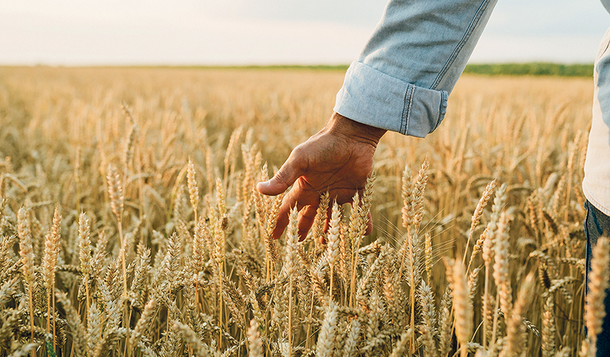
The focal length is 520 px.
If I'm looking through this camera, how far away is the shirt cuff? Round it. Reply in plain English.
Seen from the camera, the shirt cuff lies at a depth of 60 cm.
